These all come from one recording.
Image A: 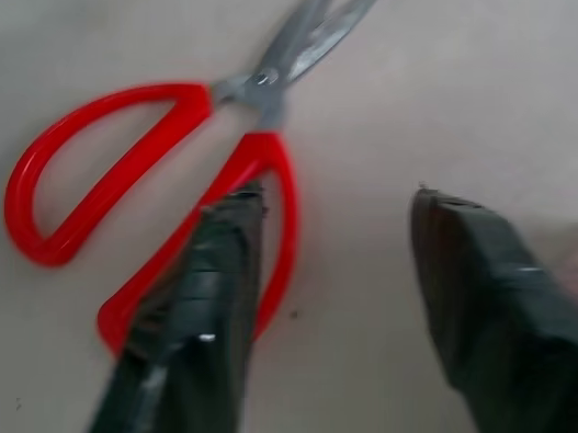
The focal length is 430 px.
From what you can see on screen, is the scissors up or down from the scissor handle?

up

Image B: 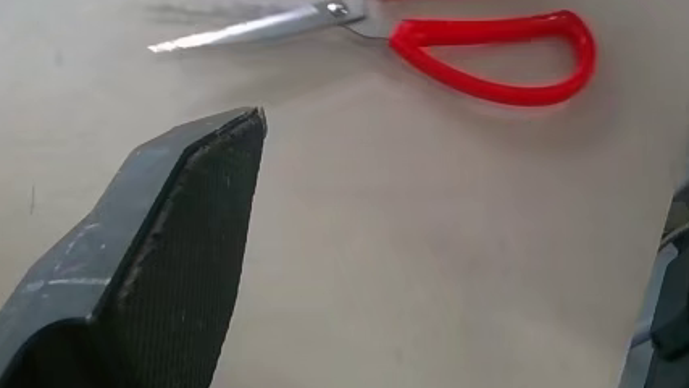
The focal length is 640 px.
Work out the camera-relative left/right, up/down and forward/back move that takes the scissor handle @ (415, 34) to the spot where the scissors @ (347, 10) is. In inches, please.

left 1.0in, then up 0.4in, then forward 0.3in

